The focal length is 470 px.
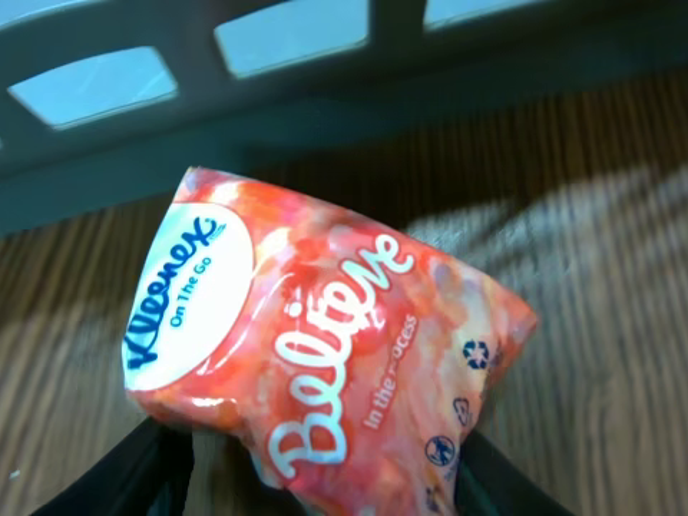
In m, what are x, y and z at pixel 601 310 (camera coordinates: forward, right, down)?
(0.112, 0.059, 0.012)

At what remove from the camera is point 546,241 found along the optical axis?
0.120 m

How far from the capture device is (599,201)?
123 mm

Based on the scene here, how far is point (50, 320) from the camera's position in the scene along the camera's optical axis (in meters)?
0.120

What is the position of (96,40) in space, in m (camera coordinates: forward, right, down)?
(0.071, -0.039, -0.035)

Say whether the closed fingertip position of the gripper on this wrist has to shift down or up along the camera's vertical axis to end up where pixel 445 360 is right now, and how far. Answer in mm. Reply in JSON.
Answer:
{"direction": "up", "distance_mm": 18}

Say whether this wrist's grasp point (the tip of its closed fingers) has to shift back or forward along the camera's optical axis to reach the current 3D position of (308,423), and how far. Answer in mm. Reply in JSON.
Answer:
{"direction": "back", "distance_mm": 29}

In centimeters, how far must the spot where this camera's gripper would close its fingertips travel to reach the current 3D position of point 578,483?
5.8

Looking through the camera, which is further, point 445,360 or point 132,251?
point 132,251

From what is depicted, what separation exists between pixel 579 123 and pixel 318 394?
110 millimetres

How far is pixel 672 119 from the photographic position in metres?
0.131

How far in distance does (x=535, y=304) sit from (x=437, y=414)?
2.11 inches

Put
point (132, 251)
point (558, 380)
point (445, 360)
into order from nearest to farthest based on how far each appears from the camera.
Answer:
point (445, 360) → point (558, 380) → point (132, 251)

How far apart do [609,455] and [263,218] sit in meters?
0.087

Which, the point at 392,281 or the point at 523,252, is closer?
the point at 392,281

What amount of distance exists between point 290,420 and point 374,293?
2.3 centimetres

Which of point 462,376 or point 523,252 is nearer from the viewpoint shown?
point 462,376

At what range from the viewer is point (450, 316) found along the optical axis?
0.079 m

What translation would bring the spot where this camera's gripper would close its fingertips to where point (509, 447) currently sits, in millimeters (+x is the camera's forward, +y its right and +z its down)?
(7, 44, 7)

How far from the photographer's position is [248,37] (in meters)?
0.133

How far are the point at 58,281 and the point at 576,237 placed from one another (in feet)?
0.456

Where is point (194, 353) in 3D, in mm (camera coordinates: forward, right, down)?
(67, -22, 14)

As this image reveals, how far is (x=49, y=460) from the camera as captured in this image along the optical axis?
10.6cm

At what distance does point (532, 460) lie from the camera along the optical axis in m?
0.101

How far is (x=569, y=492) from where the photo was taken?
0.321 ft

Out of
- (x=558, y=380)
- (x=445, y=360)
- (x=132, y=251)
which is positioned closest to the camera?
(x=445, y=360)
